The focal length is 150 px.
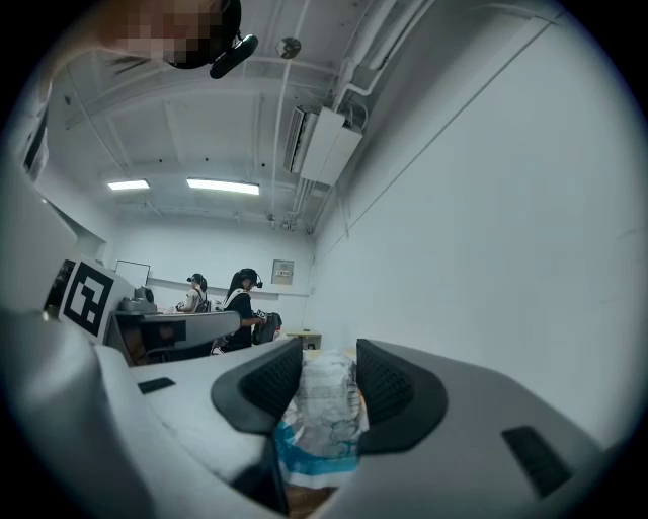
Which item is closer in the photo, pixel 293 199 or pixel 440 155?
pixel 440 155

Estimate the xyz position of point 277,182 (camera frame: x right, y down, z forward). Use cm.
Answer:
(-90.8, -149.9, 258.9)

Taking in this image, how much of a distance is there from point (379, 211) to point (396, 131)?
87.3 cm

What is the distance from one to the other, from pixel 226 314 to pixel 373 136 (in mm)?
2345

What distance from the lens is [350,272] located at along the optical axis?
72.95 inches

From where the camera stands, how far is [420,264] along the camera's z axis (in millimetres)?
903

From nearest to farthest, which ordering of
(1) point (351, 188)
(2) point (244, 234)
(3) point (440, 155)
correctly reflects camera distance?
(3) point (440, 155)
(1) point (351, 188)
(2) point (244, 234)

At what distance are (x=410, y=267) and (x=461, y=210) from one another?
0.483 metres

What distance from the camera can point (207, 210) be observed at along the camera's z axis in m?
2.918

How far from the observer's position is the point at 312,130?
142.9cm

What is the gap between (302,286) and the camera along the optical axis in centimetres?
359.0

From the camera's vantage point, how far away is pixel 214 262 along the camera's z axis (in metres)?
3.132

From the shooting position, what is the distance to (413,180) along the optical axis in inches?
38.81

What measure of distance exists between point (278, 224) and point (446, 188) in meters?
3.639

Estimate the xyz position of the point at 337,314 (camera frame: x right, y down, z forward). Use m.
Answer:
(0.151, 0.714, 2.082)

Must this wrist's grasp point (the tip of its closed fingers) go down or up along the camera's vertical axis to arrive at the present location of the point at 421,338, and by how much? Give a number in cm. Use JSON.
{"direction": "down", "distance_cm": 40.2}

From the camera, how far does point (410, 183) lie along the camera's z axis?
1.015 m

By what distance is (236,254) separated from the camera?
3.322 m

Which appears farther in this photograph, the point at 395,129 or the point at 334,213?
the point at 334,213

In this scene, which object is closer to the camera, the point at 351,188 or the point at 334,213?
the point at 351,188

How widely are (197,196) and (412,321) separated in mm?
4468

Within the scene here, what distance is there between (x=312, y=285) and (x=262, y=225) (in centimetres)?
196.0

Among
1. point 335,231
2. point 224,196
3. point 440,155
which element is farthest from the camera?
point 224,196

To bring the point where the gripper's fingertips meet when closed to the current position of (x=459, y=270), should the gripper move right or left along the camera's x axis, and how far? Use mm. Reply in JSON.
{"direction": "right", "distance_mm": 687}

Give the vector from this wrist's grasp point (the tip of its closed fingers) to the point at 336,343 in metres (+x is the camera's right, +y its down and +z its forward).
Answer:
(0.143, 1.049, 1.884)

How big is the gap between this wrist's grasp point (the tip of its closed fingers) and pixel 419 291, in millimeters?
990

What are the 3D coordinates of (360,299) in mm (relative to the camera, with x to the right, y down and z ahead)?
(358, 376, 1567)
